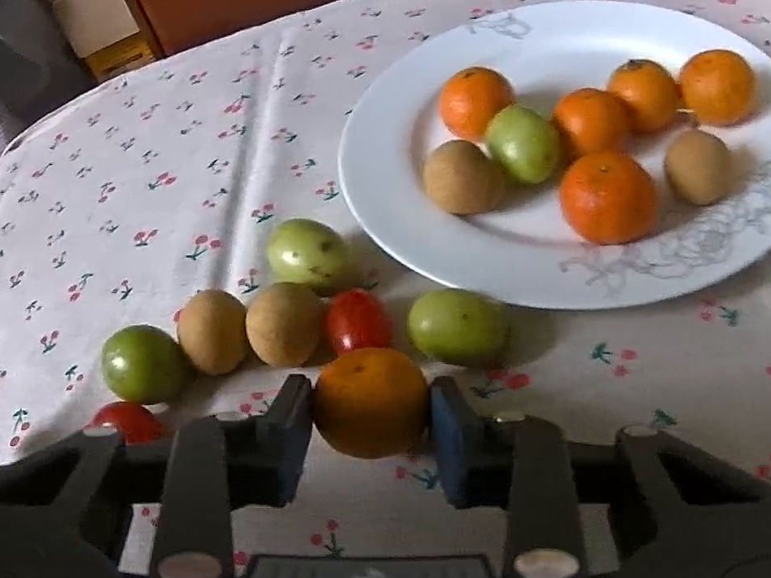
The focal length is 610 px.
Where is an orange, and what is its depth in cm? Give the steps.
Position in the image: (373, 396)
Endpoints: (370, 348), (370, 457)
Span in the image = 457 - 348 = 109 px
True span ~ 2.6 cm
Distance from the camera = focal length * true span / span in the image = 610 * 2.6 / 109 = 14.6 cm
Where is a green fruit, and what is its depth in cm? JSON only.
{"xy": [142, 363], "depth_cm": 19.6}
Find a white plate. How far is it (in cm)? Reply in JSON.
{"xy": [518, 253], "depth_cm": 20.0}
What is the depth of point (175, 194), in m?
0.306
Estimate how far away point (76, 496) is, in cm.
6.7
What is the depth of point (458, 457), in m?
0.099
